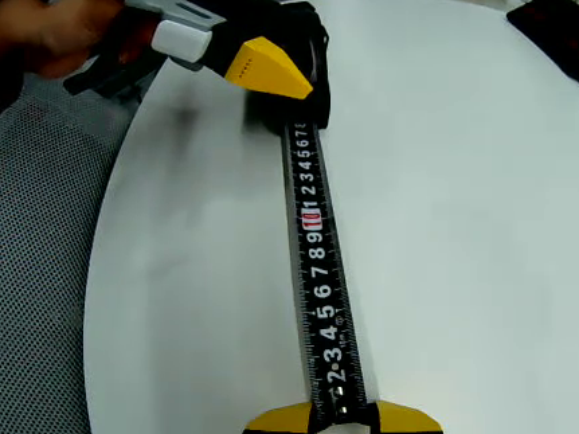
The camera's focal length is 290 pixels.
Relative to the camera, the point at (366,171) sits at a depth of 17.3 cm.
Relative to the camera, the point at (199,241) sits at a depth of 17.3 cm.
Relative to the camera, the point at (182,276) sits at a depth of 16.4 cm.
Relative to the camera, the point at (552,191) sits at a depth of 13.9 cm.
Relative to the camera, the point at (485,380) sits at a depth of 9.8 cm.
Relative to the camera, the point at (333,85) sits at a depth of 22.6 cm.
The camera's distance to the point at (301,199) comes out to 14.6 cm.
